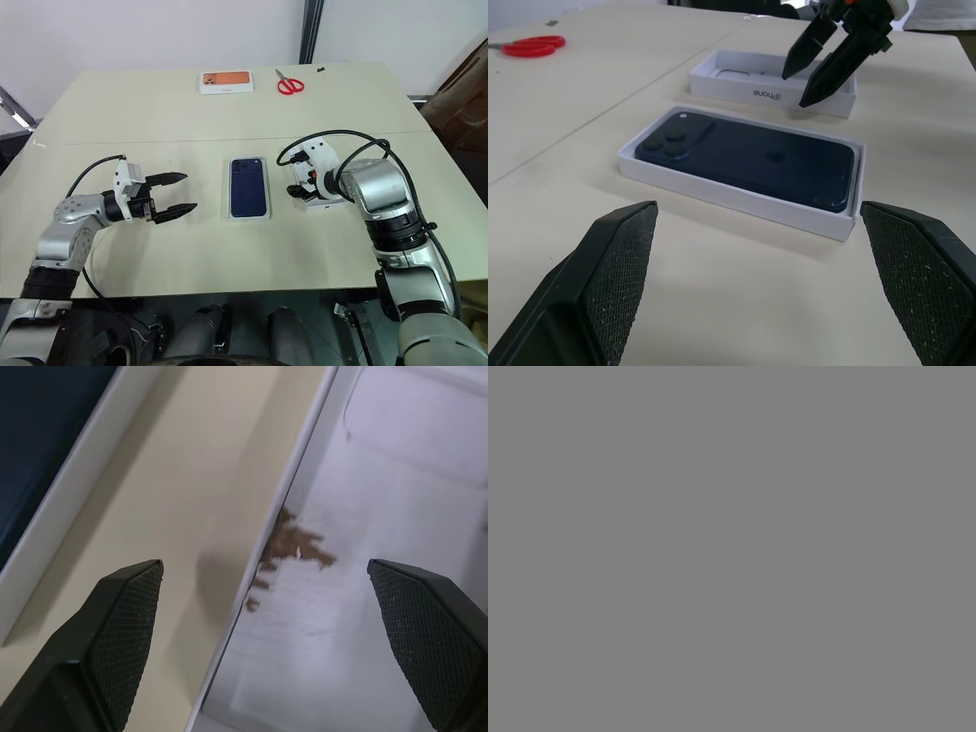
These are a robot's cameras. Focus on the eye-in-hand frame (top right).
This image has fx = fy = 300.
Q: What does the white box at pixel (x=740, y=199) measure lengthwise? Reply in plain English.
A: Probably 178 mm.
